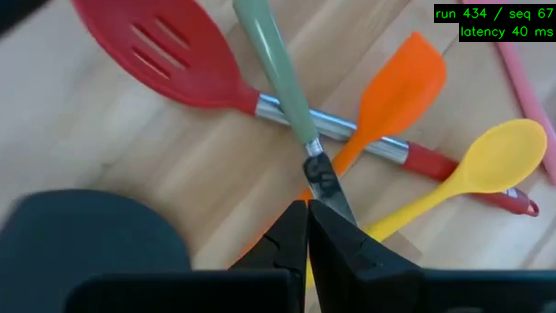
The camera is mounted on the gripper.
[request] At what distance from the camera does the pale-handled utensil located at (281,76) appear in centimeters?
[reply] 17.7
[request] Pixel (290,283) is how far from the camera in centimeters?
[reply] 3.5
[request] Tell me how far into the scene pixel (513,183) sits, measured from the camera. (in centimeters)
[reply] 20.0
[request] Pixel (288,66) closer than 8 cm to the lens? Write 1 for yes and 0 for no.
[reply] 0
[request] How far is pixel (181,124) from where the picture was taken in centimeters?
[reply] 19.2
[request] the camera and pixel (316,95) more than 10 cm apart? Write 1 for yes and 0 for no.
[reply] 1
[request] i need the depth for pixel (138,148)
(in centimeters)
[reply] 18.8
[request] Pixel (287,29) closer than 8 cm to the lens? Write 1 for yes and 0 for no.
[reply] 0
